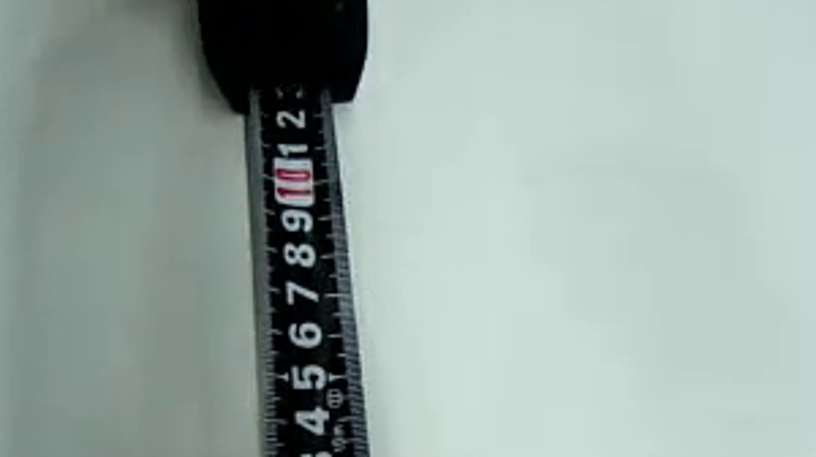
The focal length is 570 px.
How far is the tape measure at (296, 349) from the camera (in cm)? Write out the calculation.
Real size ≈ 2.2 cm
Opposite edges: (259, 353), (357, 344)
Size in the image = √((357 - 259)² + (353 - 344)²) = 98 px
Distance = focal length · real size / size in the image = 570 · 2.2 / 98 = 12.8 cm
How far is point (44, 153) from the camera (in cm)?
16.4
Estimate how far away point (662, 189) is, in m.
0.146
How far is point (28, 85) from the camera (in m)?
0.174
